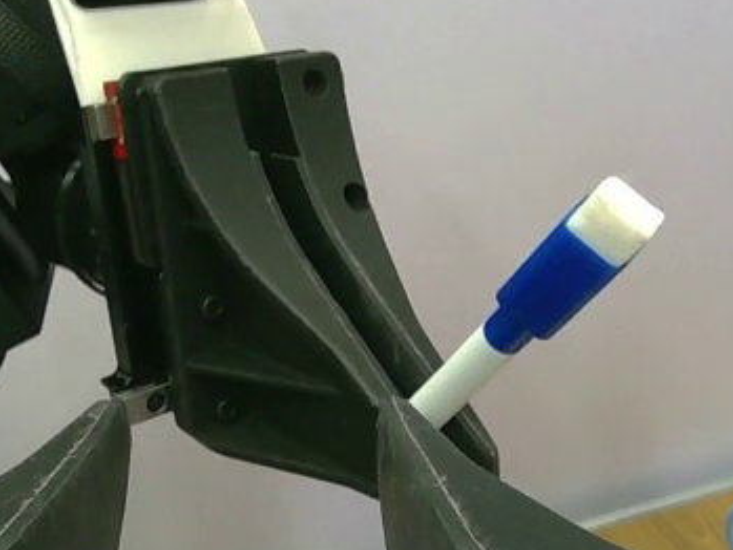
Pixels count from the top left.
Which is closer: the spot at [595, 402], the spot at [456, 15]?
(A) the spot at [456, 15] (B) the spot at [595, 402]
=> (A)
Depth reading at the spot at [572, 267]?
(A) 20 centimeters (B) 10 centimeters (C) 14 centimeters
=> (C)
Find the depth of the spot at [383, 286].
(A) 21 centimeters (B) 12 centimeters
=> (A)
